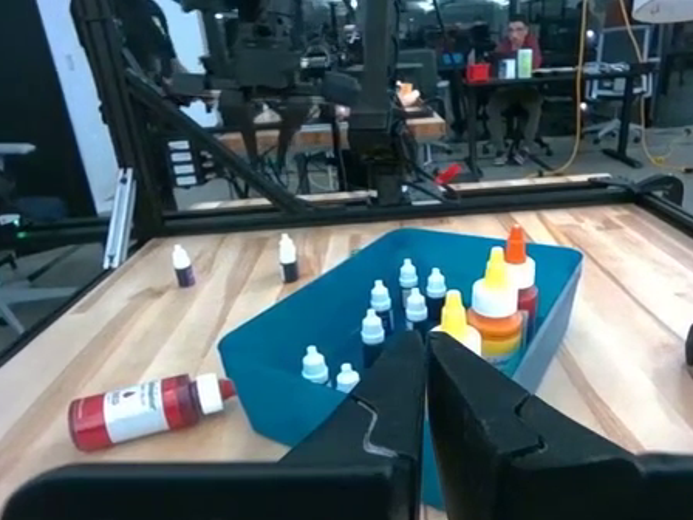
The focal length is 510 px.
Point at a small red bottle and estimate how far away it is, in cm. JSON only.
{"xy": [161, 406], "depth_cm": 33.8}
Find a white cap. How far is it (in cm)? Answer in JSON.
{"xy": [206, 383], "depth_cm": 35.3}
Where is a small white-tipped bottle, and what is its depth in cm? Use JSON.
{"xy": [313, 366], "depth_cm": 34.6}
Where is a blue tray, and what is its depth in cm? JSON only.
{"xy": [313, 319], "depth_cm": 40.3}
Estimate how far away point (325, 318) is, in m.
0.416
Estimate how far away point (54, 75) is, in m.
3.025
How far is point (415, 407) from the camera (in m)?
0.072
